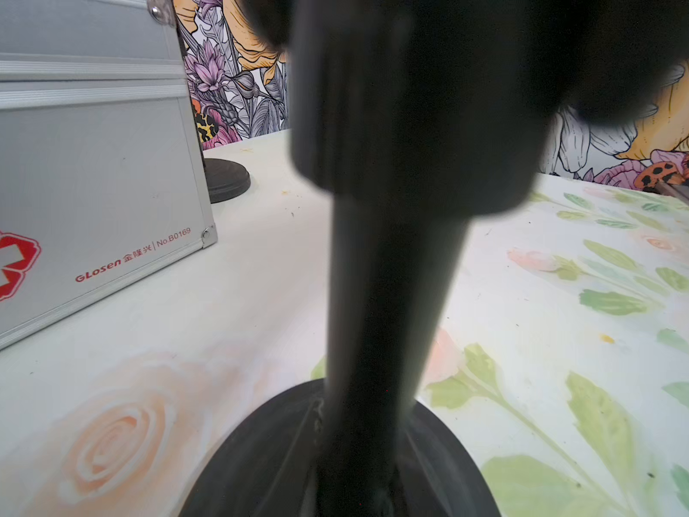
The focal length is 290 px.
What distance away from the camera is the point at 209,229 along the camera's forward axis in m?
0.250

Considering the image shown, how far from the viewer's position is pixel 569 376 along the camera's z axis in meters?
0.164

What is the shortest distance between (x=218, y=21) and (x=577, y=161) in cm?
68.3

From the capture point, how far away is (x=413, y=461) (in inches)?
2.68

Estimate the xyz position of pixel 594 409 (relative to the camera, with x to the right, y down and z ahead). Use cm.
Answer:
(13.1, 7.4, 14.9)

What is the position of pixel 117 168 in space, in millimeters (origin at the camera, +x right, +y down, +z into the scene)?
(-136, -51, 179)

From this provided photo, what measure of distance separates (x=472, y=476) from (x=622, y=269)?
0.254 meters

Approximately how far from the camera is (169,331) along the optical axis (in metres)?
0.181

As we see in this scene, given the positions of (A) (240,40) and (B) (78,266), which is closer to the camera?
(B) (78,266)

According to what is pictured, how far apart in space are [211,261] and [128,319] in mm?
68

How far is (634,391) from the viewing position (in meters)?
0.157

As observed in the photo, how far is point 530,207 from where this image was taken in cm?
36.2

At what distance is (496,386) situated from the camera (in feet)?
0.517

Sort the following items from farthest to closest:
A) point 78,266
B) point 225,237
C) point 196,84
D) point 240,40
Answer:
point 240,40, point 196,84, point 225,237, point 78,266

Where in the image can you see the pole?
(379,313)

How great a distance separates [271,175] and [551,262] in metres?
0.349

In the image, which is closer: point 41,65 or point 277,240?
point 41,65

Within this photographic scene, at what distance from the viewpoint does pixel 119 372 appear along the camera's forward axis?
0.520 ft
